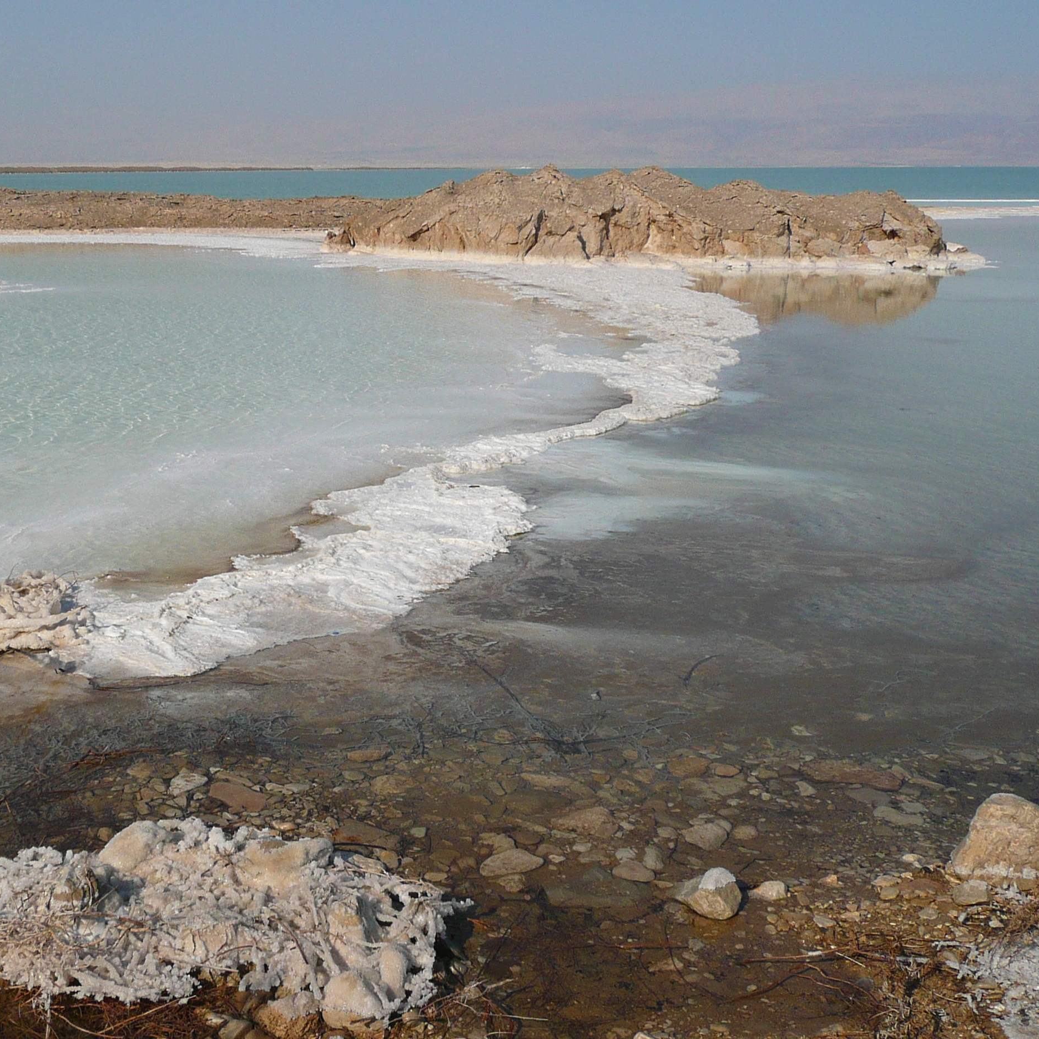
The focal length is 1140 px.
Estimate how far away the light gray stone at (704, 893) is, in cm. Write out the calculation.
Edges: (674, 893), (742, 893)
True size: about 19.7 cm
Size in the image = 742 - 674 = 68 px
Depth = focal length * true size / size in the image = 1140 * 19.7 / 68 = 330.3 cm
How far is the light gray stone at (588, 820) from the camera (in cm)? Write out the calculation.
Edges: (552, 819), (616, 831)
True size: about 21.7 cm
Size in the image = sqrt((616 - 552)^2 + (831 - 819)^2) = 65 px
Depth = focal length * true size / size in the image = 1140 * 21.7 / 65 = 380.6 cm
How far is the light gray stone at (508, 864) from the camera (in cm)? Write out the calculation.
Edges: (479, 870), (543, 860)
True size: about 20.3 cm
Size in the image = sqrt((543 - 479)^2 + (870 - 860)^2) = 65 px
Depth = focal length * true size / size in the image = 1140 * 20.3 / 65 = 356.0 cm
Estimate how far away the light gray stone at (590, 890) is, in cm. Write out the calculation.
Edges: (544, 887), (647, 887)
True size: about 31.1 cm
Size in the image = 647 - 544 = 103 px
Depth = focal length * true size / size in the image = 1140 * 31.1 / 103 = 344.2 cm
